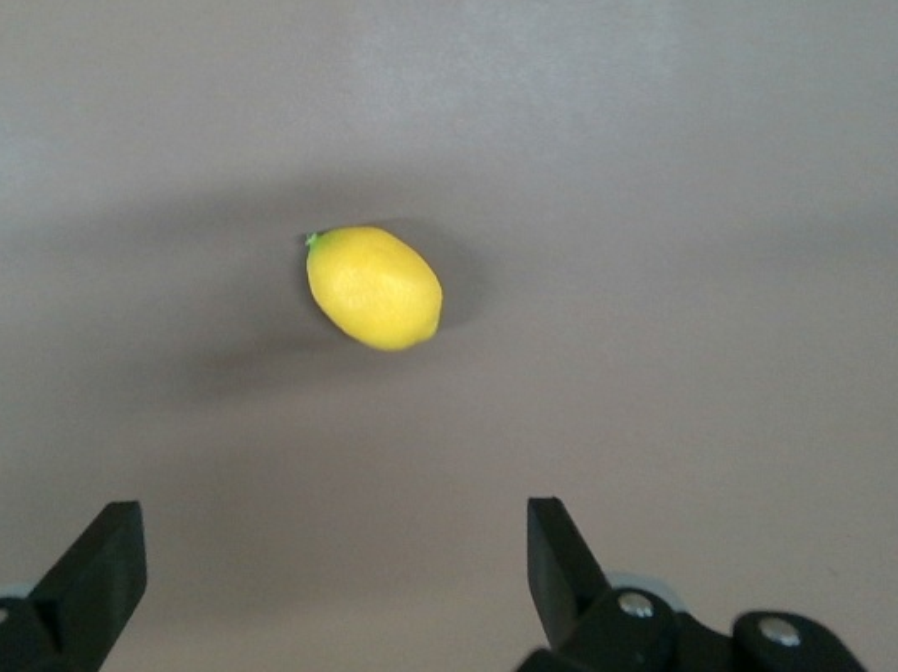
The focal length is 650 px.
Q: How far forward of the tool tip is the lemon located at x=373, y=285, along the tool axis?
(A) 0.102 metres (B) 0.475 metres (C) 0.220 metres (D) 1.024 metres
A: (C)
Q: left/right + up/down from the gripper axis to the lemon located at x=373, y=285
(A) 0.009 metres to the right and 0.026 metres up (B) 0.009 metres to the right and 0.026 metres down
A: (A)
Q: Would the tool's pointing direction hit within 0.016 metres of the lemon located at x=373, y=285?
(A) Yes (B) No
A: (B)
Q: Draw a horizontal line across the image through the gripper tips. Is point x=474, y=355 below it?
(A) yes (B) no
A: (B)
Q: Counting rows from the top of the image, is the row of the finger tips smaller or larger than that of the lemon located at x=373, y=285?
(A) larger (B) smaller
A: (A)
